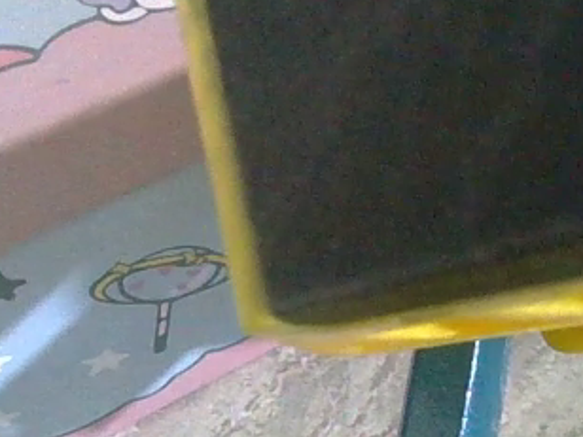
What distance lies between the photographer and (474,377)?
78mm

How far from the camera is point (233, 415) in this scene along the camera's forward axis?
141 millimetres

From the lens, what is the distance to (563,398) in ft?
0.426

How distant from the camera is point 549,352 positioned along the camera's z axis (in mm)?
135

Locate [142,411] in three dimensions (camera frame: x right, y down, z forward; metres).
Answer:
(-0.027, 0.036, 0.142)

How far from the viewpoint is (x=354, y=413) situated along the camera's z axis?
0.136 metres

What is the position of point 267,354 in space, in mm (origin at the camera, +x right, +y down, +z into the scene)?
(-4, 27, 147)

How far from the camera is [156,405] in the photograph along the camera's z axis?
0.143 m

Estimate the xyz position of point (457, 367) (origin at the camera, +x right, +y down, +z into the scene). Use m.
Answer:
(0.018, 0.016, 0.078)

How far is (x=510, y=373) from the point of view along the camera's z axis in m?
0.134

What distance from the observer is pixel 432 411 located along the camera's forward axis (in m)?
0.078

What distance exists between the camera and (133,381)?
0.133 m
